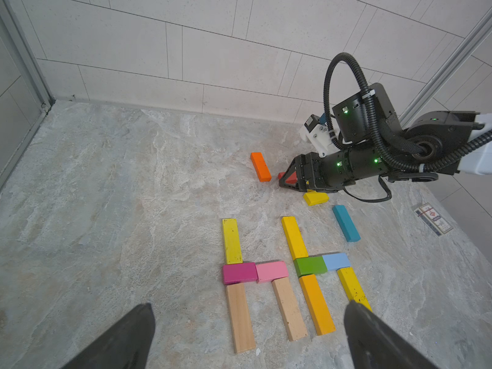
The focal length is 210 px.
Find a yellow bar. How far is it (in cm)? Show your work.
Location: (229, 223)
Endpoints: (230, 218), (234, 263)
Size in pixels = √((234 − 230)² + (263 − 218)²) = 45 px
Actual size ≈ 8.0 cm
Distance from the camera = focal length × actual size ÷ size in pixels = 210 × 8.0 ÷ 45 = 37.3 cm
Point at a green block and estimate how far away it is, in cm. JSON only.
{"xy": [309, 265], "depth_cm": 39.7}
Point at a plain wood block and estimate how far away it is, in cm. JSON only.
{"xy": [294, 324], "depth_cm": 32.9}
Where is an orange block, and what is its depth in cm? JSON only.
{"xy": [263, 174], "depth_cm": 50.8}
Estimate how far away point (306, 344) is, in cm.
32.7
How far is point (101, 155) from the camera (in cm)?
43.6
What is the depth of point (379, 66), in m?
0.64
